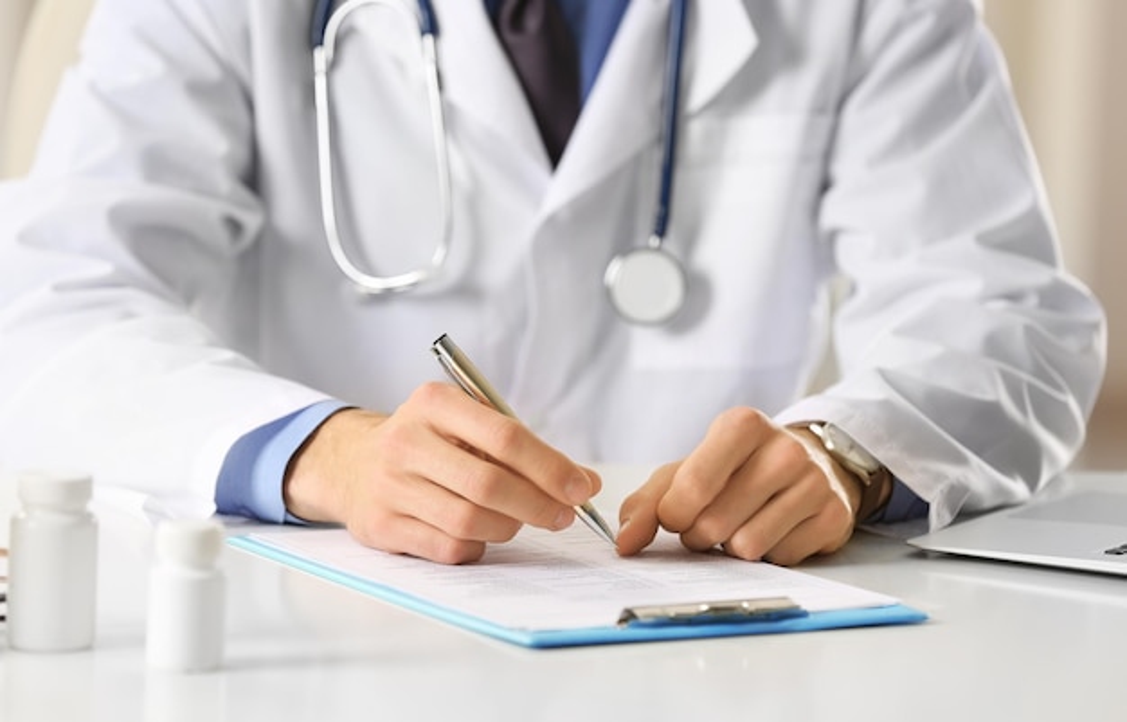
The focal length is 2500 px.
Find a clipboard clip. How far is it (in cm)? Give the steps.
Position in the image: (712, 613)
Endpoints: (618, 618), (803, 609)
Size in pixels = sqrt((803 - 618)^2 + (618 - 609)^2) = 185 px
Real size: about 9.2 cm
Distance from the camera = focal length * real size / size in pixels = 2500 * 9.2 / 185 = 124.3 cm
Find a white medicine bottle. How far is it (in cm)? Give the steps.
Position in the image: (53, 564)
Endpoints: (49, 650), (56, 472)
Size in pixels = sqrt((56 - 49)^2 + (650 - 472)^2) = 178 px
Real size: about 8.2 cm
Distance from the camera = focal length * real size / size in pixels = 2500 * 8.2 / 178 = 115.2 cm
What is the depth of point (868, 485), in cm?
159.6
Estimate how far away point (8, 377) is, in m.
1.727
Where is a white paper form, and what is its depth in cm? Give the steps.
Position in the image: (568, 578)
Endpoints: (254, 541), (892, 600)
Size in pixels = sqrt((892 - 254)^2 + (600 - 541)^2) = 641 px
Real size: about 34.4 cm
Distance from the camera = focal length * real size / size in pixels = 2500 * 34.4 / 641 = 134.2 cm
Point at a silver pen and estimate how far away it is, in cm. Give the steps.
Position in the image: (494, 400)
Endpoints: (438, 339), (613, 542)
Size in pixels = sqrt((613 - 438)^2 + (542 - 339)^2) = 268 px
Real size: about 14.9 cm
Distance from the camera = focal length * real size / size in pixels = 2500 * 14.9 / 268 = 139.0 cm
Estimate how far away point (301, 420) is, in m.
1.577
